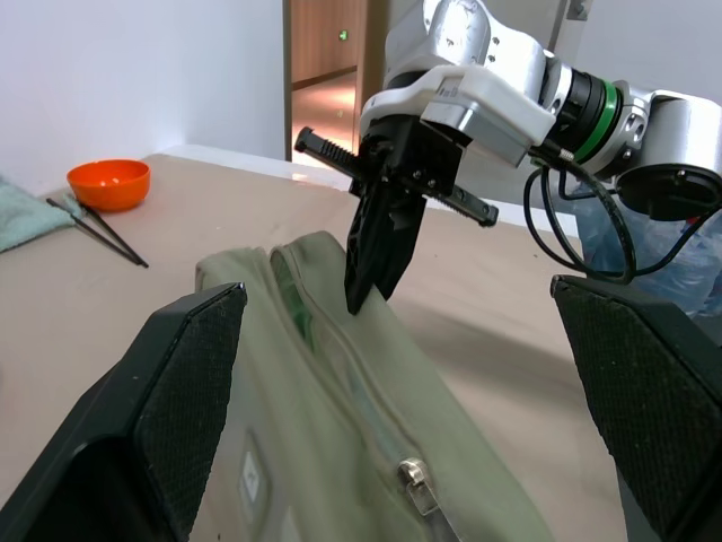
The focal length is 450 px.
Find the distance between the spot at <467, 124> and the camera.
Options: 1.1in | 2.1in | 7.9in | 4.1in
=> 7.9in
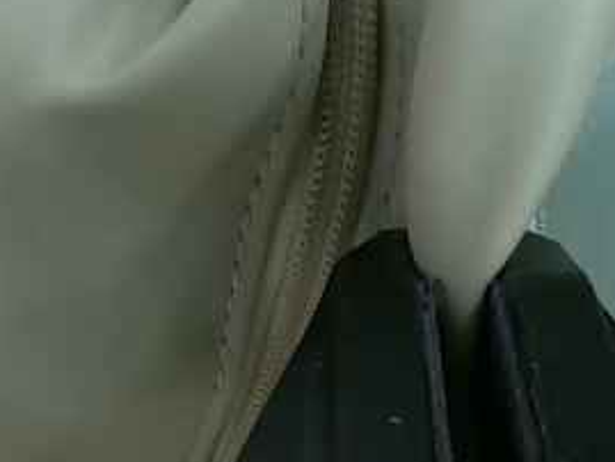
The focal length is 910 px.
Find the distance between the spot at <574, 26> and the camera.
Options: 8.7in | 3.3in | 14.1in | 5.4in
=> 3.3in
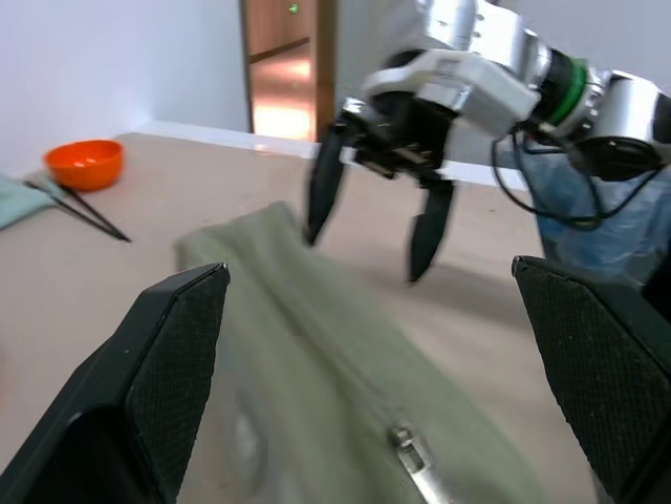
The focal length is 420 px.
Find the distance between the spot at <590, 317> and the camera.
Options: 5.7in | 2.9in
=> 2.9in
